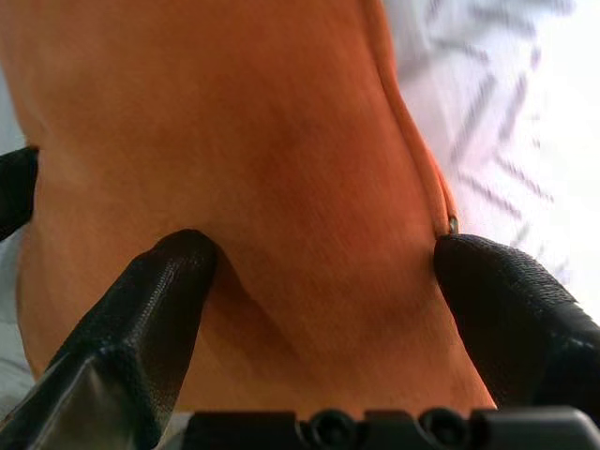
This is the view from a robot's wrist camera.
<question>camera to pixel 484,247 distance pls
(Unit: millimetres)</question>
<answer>approximately 84 mm</answer>
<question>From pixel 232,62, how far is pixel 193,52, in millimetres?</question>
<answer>approximately 10 mm</answer>
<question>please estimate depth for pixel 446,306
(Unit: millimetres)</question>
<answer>approximately 99 mm</answer>
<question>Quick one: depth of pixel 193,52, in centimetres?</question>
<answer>approximately 9.1 cm</answer>
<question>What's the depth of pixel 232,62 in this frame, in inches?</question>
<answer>approximately 3.5 in</answer>
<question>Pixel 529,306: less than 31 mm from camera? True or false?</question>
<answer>false</answer>
